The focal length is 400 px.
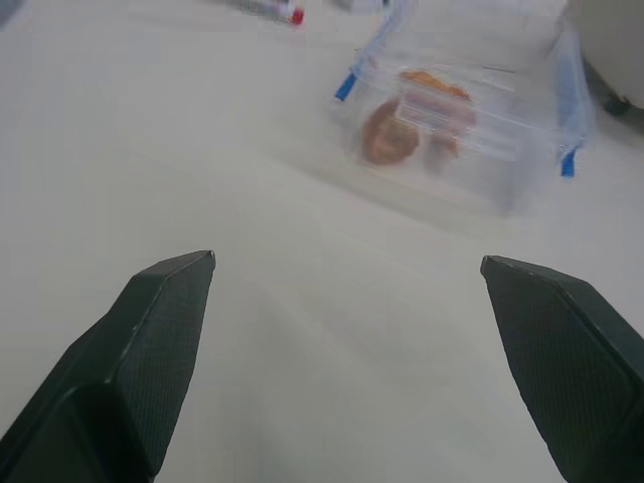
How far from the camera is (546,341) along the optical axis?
0.241 ft

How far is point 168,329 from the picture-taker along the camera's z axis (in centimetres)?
7.2

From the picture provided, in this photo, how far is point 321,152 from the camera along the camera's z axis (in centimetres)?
24.8

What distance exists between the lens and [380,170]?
0.802ft

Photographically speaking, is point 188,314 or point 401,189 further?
point 401,189

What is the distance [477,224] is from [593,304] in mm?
162

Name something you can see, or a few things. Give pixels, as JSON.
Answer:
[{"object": "food container", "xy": [464, 120]}]

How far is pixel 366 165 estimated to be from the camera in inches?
9.66

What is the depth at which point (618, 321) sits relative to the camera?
0.210ft

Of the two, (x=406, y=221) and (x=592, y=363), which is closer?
(x=592, y=363)

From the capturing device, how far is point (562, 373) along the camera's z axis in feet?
0.227

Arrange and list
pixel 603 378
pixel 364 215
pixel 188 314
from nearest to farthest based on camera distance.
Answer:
pixel 603 378
pixel 188 314
pixel 364 215

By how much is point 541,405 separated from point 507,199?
0.616 ft

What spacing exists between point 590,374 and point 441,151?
0.711 feet

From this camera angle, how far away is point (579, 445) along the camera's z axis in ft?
0.210

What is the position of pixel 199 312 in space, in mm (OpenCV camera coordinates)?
(-28, 16, 91)

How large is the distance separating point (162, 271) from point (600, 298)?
80 millimetres

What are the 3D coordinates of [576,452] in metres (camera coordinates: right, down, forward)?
(0.042, 0.035, 0.064)
